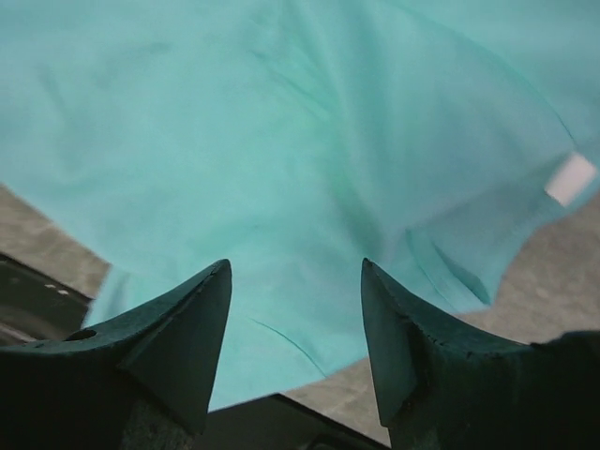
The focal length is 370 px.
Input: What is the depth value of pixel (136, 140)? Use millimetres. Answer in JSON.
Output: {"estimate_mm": 234}
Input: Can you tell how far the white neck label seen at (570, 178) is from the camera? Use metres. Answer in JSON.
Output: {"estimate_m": 0.213}
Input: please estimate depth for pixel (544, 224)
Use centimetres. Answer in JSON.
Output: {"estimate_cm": 22.7}
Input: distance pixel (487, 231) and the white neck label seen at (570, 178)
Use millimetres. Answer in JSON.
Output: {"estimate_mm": 54}
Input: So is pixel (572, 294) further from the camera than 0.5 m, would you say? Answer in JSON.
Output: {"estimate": false}
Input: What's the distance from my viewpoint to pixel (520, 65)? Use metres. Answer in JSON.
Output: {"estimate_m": 0.192}
